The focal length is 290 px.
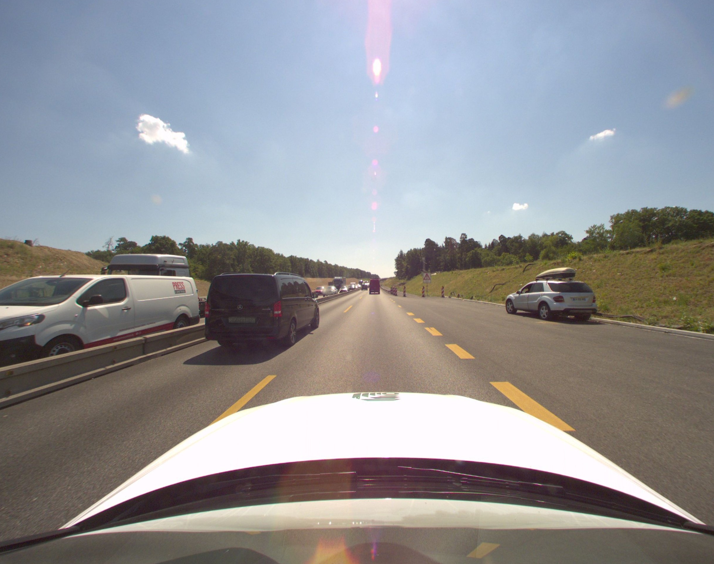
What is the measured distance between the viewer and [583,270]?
18197mm

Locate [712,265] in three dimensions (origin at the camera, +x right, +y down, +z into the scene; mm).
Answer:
(14214, -645, 10653)

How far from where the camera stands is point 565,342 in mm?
7112

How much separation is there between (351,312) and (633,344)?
12.3m

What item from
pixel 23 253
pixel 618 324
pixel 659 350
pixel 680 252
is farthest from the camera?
pixel 23 253

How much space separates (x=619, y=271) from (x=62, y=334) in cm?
2249

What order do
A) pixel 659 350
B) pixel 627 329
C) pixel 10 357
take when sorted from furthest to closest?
pixel 627 329
pixel 659 350
pixel 10 357

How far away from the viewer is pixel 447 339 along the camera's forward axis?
7.86 m

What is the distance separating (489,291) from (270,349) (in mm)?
26601

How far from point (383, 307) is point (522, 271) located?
52.3 feet

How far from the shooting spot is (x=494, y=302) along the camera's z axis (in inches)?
897

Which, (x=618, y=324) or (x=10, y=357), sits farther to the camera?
(x=618, y=324)

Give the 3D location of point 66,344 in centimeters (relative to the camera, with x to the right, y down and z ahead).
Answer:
(-543, 116, 566)

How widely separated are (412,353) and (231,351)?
427 cm

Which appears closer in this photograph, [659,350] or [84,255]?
[659,350]

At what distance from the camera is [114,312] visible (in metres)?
6.61

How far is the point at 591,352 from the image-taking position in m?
6.01

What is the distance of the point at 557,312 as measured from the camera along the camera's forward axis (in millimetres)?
11484

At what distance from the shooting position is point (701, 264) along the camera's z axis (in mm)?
11249

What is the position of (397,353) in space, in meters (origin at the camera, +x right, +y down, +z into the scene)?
(0.94, 1.60, 6.44)

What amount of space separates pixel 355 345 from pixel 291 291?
2161 millimetres

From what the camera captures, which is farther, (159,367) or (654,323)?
(654,323)

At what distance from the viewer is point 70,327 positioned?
5.76 m
